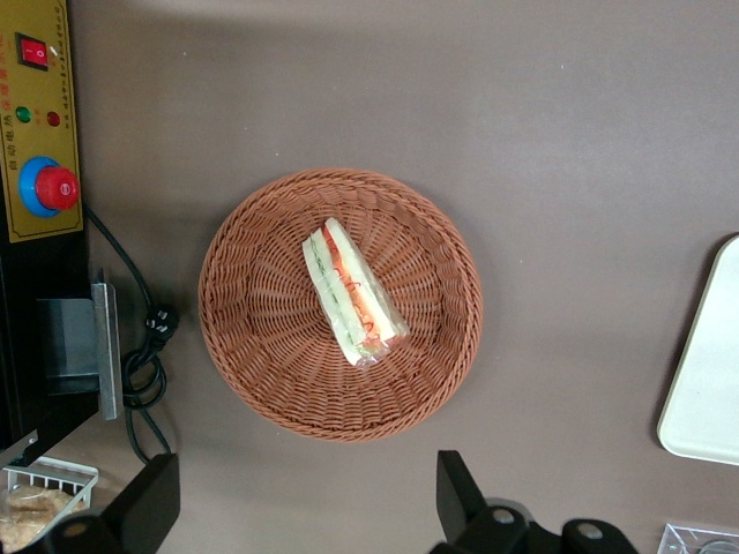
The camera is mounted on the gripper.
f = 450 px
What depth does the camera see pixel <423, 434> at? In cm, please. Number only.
54.5

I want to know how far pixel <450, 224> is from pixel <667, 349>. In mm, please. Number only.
297

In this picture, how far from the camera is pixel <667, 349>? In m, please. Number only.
0.499

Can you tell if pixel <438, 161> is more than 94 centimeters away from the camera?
No.

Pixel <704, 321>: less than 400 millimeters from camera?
No.

